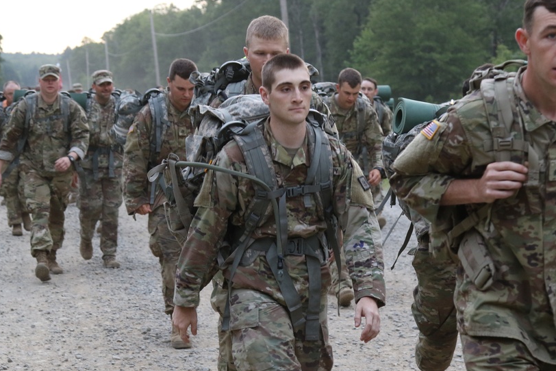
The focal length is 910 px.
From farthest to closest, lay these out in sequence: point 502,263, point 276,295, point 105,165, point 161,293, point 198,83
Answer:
point 105,165
point 161,293
point 198,83
point 276,295
point 502,263

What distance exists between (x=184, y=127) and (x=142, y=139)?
37cm

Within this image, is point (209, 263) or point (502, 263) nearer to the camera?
point (502, 263)

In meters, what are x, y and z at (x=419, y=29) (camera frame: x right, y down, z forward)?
(6.62, -7.33, 42.89)

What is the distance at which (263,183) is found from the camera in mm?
4265

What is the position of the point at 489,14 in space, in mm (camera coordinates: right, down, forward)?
(10358, -8352, 44802)

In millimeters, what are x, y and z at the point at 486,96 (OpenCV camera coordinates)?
(839, -360, 3690)

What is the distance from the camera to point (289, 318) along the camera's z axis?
14.2 feet

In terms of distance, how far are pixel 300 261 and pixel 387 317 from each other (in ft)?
13.2

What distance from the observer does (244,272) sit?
438cm

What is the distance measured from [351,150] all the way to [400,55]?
33591 mm

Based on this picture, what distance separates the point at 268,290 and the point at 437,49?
3931 centimetres

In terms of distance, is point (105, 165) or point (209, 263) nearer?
point (209, 263)

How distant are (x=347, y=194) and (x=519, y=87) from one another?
1126mm

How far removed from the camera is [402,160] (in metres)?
3.86

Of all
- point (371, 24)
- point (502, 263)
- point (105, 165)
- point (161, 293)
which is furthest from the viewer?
point (371, 24)

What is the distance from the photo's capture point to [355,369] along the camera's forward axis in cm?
677

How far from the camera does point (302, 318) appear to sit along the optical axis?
14.4 feet

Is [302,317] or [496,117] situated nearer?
[496,117]

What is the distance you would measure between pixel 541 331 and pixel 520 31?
118cm

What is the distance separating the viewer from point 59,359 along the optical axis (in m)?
7.28

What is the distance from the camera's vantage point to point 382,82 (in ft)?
148

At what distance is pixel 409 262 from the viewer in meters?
10.9
